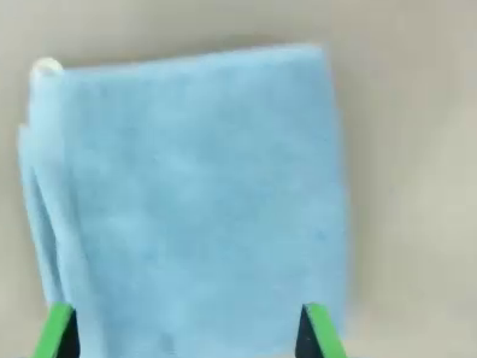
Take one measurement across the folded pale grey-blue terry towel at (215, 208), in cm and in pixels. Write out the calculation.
Physical span ~ 19.4 cm
Edge pixels: (30, 230), (346, 193)
Apparent span = sqrt((346 - 30)**2 + (230 - 193)**2) = 318 px
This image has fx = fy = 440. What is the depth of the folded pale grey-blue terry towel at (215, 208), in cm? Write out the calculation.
Distance from the camera = focal length * physical span / apparent span = 440 * 19.4 / 318 = 26.8 cm
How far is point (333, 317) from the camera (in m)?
0.260
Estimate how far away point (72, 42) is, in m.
0.241
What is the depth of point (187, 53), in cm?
23.9
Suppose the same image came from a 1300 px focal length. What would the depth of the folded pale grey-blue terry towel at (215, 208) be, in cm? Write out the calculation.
Distance from the camera = focal length * physical span / apparent span = 1300 * 19.4 / 318 = 79.3 cm
